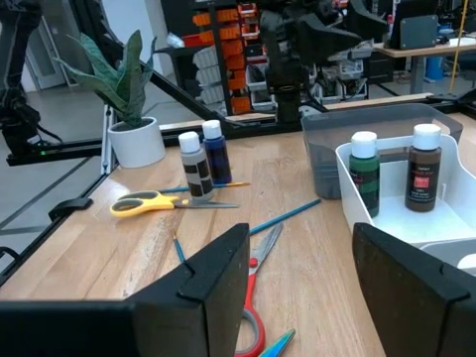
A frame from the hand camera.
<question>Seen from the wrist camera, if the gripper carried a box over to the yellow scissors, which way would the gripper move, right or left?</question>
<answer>Left.</answer>
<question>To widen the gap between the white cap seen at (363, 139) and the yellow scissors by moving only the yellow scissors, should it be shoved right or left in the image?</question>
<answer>Left.</answer>
